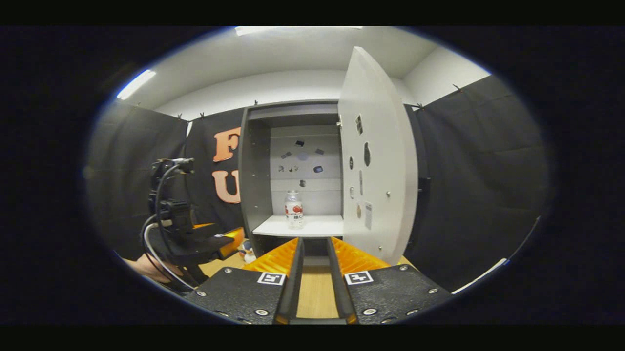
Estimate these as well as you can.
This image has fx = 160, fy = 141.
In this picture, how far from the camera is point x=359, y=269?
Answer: About 8.2 centimetres
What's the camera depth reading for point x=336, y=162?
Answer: About 75.2 centimetres
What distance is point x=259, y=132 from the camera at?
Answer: About 63.3 centimetres
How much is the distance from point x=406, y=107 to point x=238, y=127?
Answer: About 114.3 centimetres
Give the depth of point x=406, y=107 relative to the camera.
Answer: About 78.7 centimetres
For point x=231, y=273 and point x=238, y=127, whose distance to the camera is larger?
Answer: Point x=238, y=127
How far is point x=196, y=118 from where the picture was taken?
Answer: About 86.8 centimetres
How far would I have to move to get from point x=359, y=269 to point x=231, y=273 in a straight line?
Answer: About 8.0 centimetres
